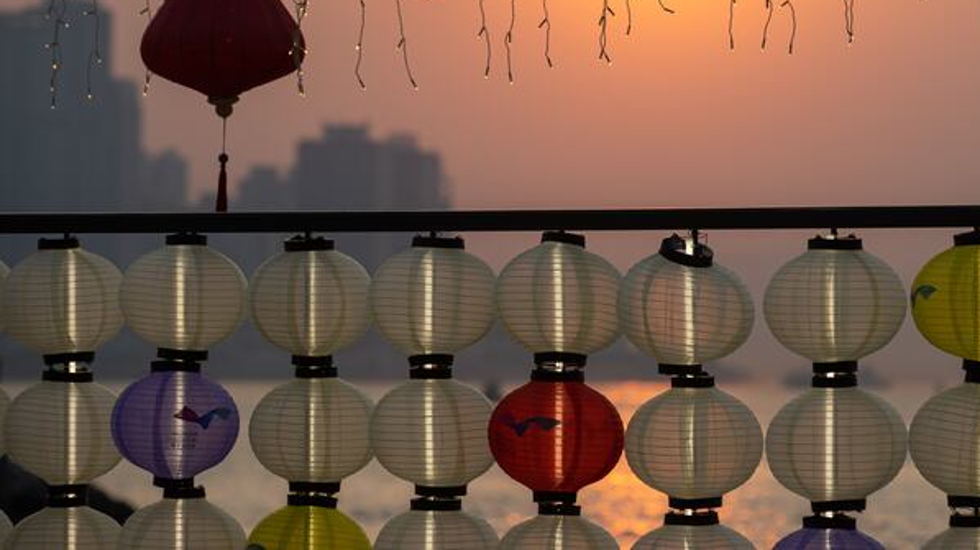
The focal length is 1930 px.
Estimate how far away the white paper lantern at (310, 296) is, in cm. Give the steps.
Endpoints: (250, 296), (369, 296)
Actual span ≈ 28.5 cm
Apparent span = 369 − 250 = 119 px
Distance = focal length × actual span / apparent span = 1930 × 28.5 / 119 = 462.2 cm
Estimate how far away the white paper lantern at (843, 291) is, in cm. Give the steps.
Endpoints: (762, 299), (907, 299)
Actual span ≈ 31.6 cm
Apparent span = 907 − 762 = 145 px
Distance = focal length × actual span / apparent span = 1930 × 31.6 / 145 = 420.6 cm
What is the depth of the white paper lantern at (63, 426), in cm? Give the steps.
Endpoints: (7, 450), (118, 450)
Actual span ≈ 27.8 cm
Apparent span = 118 − 7 = 111 px
Distance = focal length × actual span / apparent span = 1930 × 27.8 / 111 = 483.4 cm
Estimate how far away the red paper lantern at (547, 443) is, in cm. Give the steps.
Endpoints: (488, 436), (623, 436)
Actual span ≈ 30.5 cm
Apparent span = 623 − 488 = 135 px
Distance = focal length × actual span / apparent span = 1930 × 30.5 / 135 = 436.0 cm
